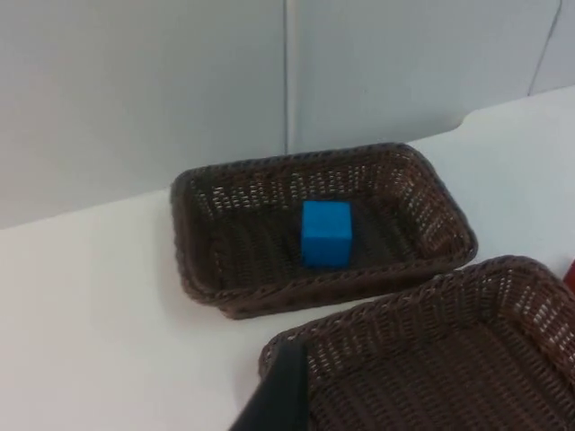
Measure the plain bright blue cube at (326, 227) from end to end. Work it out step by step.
Real size ≈ 6.8 cm
Edge pixels: (326, 201), (326, 266)
Size in the image = 266 - 201 = 65 px
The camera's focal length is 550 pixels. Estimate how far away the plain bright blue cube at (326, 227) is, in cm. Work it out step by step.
Distance = focal length * real size / size in the image = 550 * 6.8 / 65 = 57.5 cm
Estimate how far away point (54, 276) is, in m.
0.60
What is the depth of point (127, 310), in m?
0.57
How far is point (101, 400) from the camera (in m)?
0.50
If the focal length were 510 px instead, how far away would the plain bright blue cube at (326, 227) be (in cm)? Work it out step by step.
Distance = focal length * real size / size in the image = 510 * 6.8 / 65 = 53.4 cm
